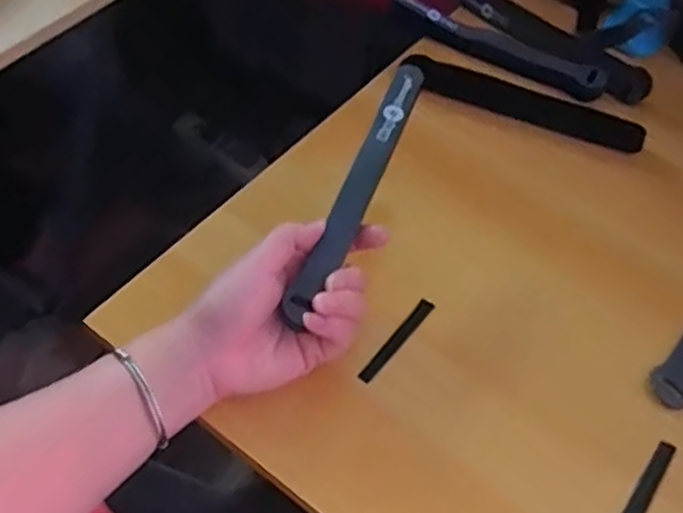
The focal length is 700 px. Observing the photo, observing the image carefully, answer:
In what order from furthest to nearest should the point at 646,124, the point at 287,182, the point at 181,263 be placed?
the point at 646,124
the point at 287,182
the point at 181,263

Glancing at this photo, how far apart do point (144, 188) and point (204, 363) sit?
2.319ft

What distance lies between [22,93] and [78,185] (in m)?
0.151

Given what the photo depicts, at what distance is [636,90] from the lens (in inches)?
24.38

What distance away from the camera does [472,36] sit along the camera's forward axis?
650 mm

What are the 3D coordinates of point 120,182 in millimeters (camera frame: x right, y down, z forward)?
(-310, -104, 985)

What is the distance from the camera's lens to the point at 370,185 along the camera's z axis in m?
0.448

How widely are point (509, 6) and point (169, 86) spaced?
1.723 feet

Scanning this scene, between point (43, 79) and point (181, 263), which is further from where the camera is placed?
point (43, 79)

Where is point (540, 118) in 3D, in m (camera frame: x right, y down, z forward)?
(0.172, -0.119, 0.606)

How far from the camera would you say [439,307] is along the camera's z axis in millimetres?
463

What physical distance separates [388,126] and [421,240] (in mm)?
83

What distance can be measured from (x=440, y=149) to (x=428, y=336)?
0.167 meters

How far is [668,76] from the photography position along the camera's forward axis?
0.681m

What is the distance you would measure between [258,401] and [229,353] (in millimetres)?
43

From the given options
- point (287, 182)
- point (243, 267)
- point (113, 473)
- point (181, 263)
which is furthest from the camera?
point (287, 182)

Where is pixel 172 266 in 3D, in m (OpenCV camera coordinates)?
(-0.112, 0.007, 0.466)

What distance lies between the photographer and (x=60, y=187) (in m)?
0.902

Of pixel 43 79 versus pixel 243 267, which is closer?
pixel 243 267

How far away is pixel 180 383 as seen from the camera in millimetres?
370

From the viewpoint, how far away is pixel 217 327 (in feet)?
1.251

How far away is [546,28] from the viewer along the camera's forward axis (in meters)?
0.679

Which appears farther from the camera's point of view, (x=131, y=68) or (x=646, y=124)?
(x=131, y=68)
